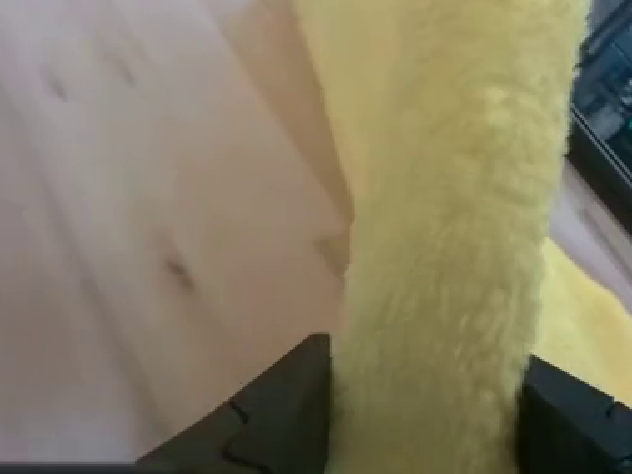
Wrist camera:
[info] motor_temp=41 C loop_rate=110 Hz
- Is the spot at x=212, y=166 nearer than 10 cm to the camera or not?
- No
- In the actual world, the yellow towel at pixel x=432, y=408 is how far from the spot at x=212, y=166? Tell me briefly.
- distance from the yellow towel at pixel x=432, y=408 to the spot at x=212, y=166 is roughly 13.4 cm
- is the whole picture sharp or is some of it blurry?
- it's quite soft overall, and the wooden surface in particular looks blurry.
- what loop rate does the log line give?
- 110 hz
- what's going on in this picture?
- a fuzzy yellow cloth is bunched up between dark gripper fingers above a light wooden surface.
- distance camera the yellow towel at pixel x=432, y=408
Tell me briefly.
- The estimated depth of the yellow towel at pixel x=432, y=408 from the camera is 8.1 cm.
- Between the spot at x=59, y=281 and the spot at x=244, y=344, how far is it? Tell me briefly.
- distance from the spot at x=244, y=344 to the spot at x=59, y=281 is roughly 5.1 cm
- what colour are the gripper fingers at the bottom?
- black
